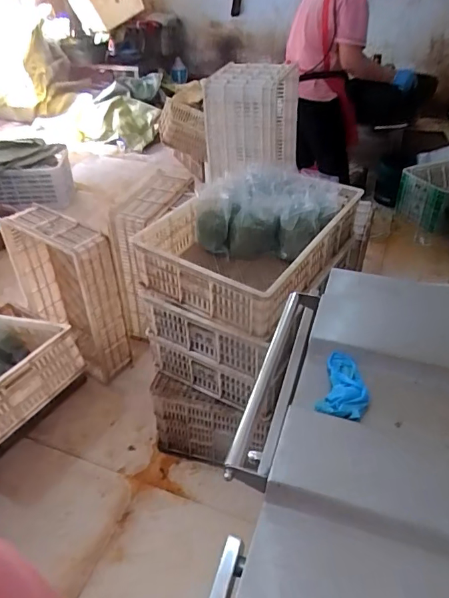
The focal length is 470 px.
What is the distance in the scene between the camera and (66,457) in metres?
1.78

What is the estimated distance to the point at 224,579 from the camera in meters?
0.60

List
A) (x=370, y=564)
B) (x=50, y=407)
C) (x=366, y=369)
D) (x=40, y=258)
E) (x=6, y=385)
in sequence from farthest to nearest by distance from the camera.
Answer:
(x=40, y=258) > (x=50, y=407) > (x=6, y=385) > (x=366, y=369) > (x=370, y=564)

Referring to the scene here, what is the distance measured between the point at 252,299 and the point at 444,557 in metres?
0.75

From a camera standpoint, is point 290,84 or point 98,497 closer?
point 98,497

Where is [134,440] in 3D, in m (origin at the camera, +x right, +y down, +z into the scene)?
(-0.348, 0.546, 1.812)

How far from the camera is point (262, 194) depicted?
1.58 meters

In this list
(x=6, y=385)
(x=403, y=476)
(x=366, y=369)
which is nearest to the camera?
(x=403, y=476)

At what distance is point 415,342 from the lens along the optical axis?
3.301ft

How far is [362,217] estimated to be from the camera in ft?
6.80

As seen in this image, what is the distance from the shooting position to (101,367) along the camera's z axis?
209.5 cm

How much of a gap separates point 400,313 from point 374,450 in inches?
16.85

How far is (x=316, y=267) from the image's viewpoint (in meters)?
1.49

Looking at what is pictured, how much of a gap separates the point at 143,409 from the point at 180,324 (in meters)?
0.61

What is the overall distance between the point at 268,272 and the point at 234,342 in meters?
0.36

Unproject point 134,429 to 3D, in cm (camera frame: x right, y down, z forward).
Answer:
(-35.0, 51.2, 183.6)

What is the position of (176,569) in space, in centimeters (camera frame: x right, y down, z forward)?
(-14.7, 83.8, 145.2)

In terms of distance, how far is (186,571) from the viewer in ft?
4.74

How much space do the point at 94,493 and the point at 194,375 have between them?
1.929 ft

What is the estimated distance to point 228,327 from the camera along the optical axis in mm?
1333

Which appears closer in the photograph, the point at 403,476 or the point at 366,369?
the point at 403,476

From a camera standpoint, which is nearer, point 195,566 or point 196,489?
point 195,566

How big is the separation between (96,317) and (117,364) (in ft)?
1.05
